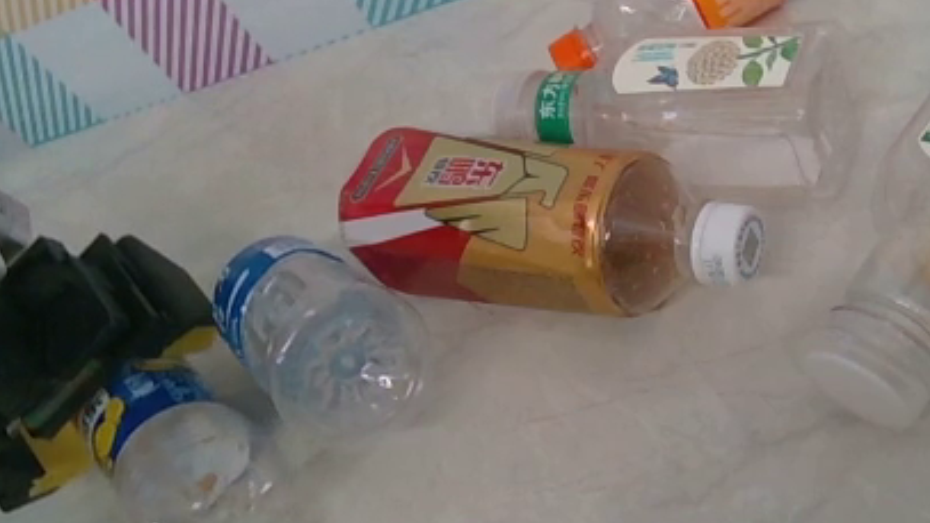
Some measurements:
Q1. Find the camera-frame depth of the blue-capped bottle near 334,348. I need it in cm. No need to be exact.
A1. The blue-capped bottle near 334,348 sits about 35 centimeters away.

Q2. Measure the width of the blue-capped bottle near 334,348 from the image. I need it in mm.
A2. Probably around 60 millimeters.

